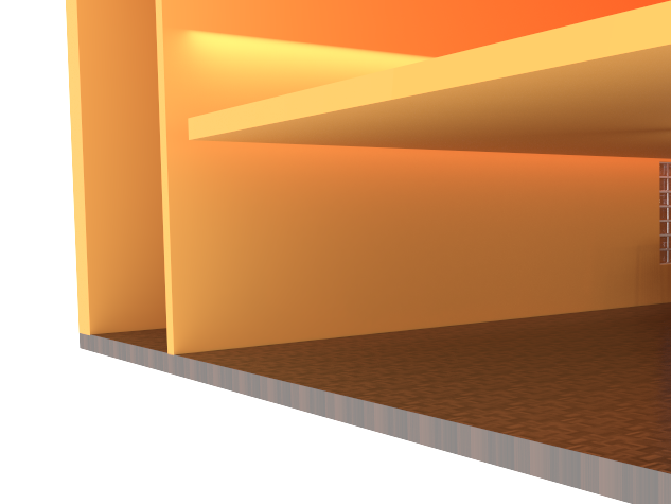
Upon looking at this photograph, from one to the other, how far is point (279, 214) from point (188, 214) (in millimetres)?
864

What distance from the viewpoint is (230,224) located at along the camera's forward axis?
8050mm

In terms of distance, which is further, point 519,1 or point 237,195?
point 519,1

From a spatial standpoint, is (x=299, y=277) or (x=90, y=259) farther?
(x=90, y=259)

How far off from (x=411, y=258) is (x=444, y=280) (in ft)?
1.55

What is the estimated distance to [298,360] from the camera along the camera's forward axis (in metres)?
7.26

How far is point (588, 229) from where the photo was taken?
10527 mm

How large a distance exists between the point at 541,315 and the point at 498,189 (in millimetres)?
1494

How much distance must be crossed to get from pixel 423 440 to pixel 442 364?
5.95ft

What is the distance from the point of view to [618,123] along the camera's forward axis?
665cm

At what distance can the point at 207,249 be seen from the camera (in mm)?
7936

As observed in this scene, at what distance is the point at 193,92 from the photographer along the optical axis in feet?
25.8

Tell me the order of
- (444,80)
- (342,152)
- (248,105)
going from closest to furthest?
(444,80)
(248,105)
(342,152)

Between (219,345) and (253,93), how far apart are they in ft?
7.12

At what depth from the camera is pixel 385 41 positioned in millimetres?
8927

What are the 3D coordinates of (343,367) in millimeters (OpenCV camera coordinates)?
(62, 840, 6811)

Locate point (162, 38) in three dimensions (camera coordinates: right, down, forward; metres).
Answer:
(-1.39, -1.71, 7.71)

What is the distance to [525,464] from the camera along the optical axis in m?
4.40

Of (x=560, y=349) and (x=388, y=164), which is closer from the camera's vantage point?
(x=560, y=349)

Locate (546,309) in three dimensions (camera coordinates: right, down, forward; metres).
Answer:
(2.31, 0.63, 10.17)

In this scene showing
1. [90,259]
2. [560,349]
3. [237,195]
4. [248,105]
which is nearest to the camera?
[248,105]

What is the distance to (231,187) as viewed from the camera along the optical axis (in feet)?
26.4

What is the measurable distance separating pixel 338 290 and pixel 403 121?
8.87 ft
